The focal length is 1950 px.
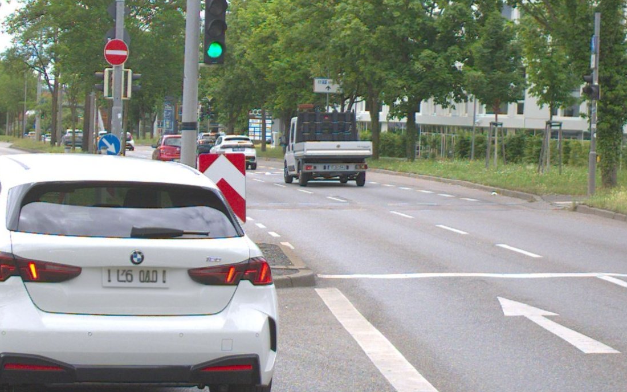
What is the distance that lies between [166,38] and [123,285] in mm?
39856

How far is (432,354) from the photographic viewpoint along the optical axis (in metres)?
14.5

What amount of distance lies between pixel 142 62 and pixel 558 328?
27.2m

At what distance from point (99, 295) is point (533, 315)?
873cm

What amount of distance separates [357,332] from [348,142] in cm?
4225

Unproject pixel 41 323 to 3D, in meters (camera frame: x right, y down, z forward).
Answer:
(-1.33, 0.62, 9.54)

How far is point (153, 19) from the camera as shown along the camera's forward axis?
161ft

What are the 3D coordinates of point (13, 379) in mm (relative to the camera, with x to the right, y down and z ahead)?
(-1461, 887, 9502)

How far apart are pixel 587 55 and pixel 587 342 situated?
3505 centimetres

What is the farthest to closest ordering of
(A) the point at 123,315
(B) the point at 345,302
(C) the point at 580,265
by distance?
1. (C) the point at 580,265
2. (B) the point at 345,302
3. (A) the point at 123,315

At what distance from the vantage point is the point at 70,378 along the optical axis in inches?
374

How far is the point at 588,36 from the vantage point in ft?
163

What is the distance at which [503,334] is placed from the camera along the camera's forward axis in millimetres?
16519

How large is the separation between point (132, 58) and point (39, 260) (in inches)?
1340

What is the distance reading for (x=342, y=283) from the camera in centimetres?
2145

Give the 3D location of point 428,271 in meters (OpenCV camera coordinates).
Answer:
(1.36, 0.89, 23.21)

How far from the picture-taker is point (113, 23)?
1987 inches

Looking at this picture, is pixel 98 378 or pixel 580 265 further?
pixel 580 265

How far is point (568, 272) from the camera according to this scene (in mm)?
23139

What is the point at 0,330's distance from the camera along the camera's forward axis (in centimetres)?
952

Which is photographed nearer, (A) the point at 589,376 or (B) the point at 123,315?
(B) the point at 123,315

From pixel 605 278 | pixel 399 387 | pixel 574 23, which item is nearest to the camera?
pixel 399 387

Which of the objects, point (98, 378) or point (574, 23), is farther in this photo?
point (574, 23)
